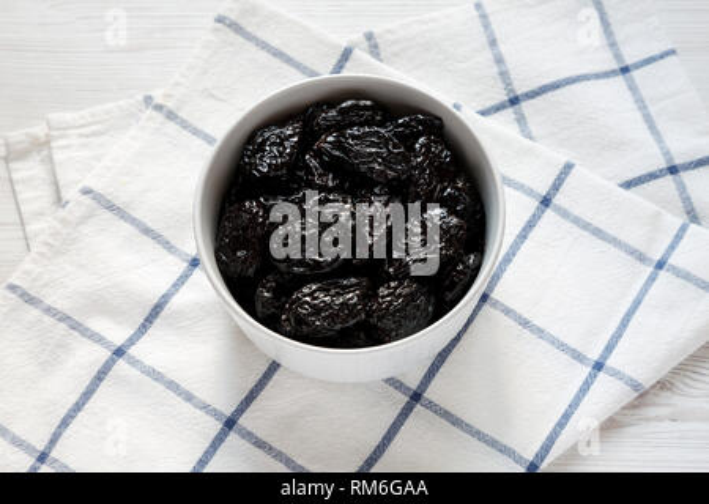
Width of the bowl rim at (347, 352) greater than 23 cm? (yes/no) no
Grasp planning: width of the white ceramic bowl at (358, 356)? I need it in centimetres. 12.4 cm
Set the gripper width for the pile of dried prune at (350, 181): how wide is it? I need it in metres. 0.106 m
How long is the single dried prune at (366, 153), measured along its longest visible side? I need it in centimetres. 3.9 cm
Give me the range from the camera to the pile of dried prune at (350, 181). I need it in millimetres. 482 mm
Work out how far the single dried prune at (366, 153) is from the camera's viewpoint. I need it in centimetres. 47.2 cm
